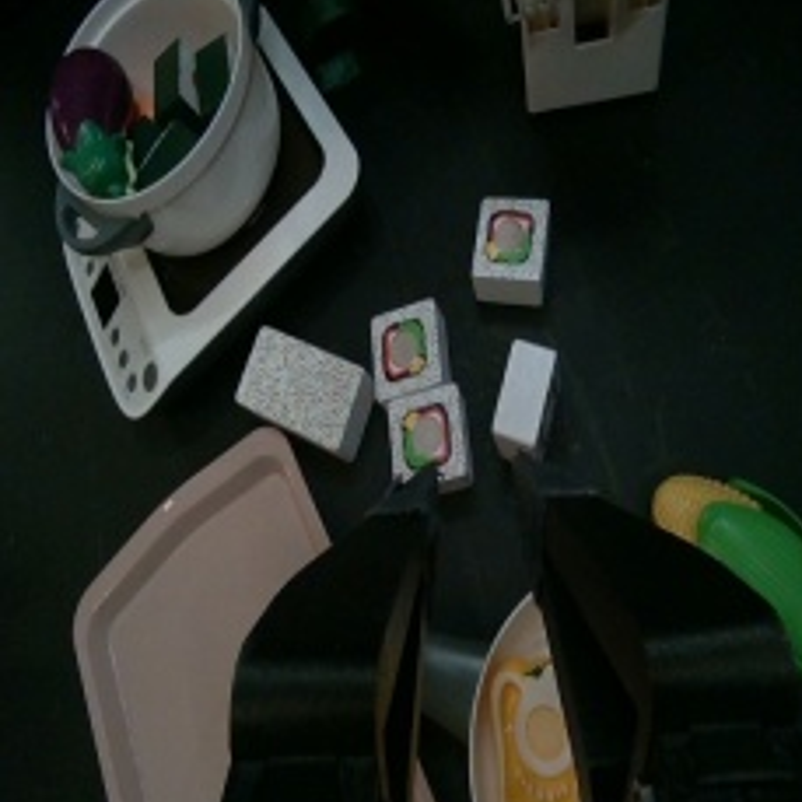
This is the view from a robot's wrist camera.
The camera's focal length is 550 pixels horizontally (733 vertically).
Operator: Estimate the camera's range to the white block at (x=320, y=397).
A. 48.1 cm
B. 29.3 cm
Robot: B.
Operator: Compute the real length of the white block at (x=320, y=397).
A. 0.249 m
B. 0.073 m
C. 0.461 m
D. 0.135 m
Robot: B.
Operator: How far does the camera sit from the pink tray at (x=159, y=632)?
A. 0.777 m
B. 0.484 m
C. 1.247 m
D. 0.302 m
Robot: D.
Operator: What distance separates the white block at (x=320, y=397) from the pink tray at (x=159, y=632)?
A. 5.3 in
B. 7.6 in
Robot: A.
